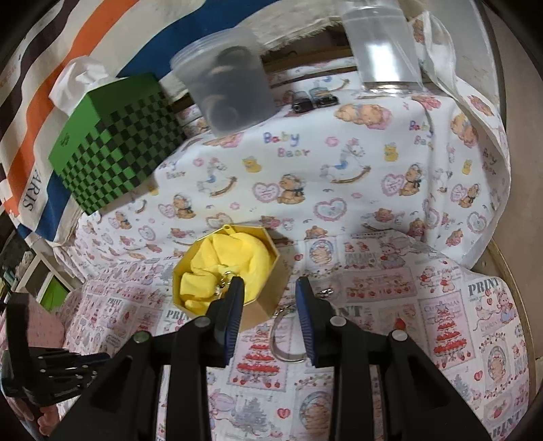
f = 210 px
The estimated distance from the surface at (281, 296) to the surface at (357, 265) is 8.4cm.
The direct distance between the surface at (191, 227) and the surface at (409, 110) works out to 27.5cm.
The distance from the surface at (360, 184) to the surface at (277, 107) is 13.6cm.
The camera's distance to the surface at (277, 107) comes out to 22.0cm.
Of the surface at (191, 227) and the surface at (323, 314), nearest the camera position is the surface at (323, 314).
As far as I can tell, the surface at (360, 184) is 18.0cm from the camera.
